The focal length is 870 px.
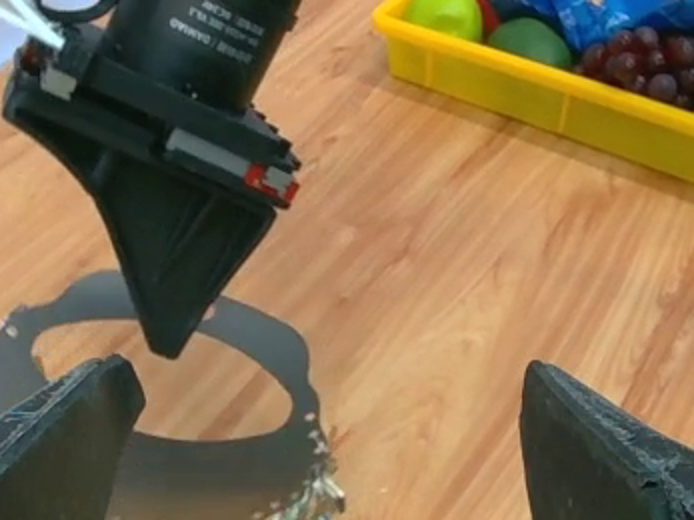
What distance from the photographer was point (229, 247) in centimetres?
32.4

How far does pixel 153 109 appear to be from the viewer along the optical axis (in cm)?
27.7

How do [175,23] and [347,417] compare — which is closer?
[175,23]

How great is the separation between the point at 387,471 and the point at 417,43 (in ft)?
1.249

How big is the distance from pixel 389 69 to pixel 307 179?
0.553ft

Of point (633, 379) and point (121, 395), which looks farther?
point (633, 379)

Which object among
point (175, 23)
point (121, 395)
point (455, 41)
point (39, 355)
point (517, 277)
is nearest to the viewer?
point (121, 395)

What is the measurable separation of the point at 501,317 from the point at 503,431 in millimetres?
91

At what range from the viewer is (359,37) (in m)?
0.837

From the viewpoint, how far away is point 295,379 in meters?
0.547

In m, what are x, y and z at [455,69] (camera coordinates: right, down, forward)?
(0.089, -0.159, 0.727)

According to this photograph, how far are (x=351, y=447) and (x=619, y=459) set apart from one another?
0.419m

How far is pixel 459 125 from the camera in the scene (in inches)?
28.82

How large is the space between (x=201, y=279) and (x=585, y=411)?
0.230m

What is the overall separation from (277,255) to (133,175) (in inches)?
12.88

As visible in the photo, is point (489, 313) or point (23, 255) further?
point (23, 255)

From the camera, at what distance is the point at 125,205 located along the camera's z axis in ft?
1.006

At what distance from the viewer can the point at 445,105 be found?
0.752m

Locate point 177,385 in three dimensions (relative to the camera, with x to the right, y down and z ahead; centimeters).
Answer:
(-10.8, 7.9, 54.6)

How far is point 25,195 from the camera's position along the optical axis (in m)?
0.688

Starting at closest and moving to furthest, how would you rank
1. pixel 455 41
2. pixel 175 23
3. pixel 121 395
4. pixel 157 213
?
pixel 121 395, pixel 175 23, pixel 157 213, pixel 455 41

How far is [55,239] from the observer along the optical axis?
2.121 ft

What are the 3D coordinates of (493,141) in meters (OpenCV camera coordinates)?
(0.119, -0.097, 0.716)
